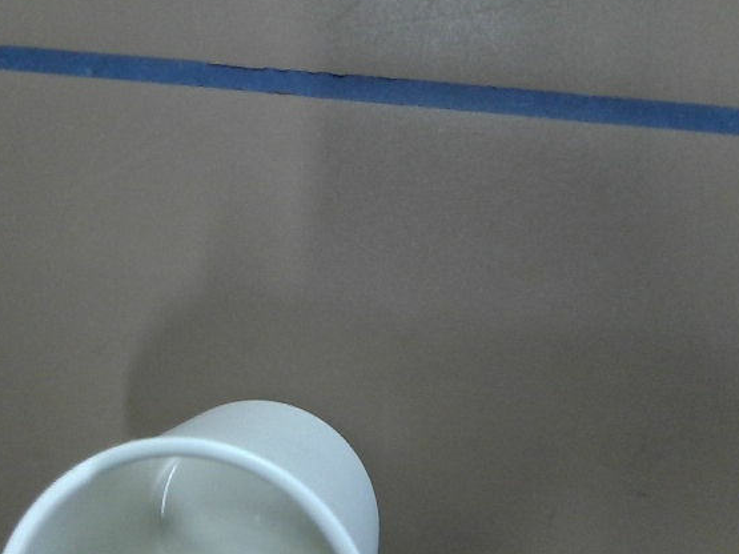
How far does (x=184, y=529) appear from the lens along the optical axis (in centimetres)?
22.6

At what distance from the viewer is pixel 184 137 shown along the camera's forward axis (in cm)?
23.8

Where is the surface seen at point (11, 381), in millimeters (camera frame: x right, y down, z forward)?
(-140, 41, 237)

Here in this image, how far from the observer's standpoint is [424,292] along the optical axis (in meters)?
0.230

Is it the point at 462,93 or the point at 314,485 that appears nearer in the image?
the point at 314,485

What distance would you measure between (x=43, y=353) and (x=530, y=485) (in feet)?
0.630

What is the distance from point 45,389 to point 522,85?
0.216 meters

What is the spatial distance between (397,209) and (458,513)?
4.51 inches

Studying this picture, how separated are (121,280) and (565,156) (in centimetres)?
17.5

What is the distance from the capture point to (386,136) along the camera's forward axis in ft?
0.767

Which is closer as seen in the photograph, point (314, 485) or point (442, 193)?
point (314, 485)

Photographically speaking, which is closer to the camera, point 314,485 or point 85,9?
point 314,485

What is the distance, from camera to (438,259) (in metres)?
0.231

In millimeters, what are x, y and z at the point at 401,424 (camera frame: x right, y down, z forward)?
(12, 55, 228)

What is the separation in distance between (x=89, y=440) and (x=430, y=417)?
131 mm

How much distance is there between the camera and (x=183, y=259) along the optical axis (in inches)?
9.28

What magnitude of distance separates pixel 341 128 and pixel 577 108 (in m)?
0.088

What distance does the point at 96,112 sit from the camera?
24.1 centimetres

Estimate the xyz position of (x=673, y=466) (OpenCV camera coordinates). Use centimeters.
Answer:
(10.9, 6.8, 22.2)

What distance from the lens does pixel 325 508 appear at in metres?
0.146

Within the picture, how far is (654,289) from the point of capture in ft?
0.741
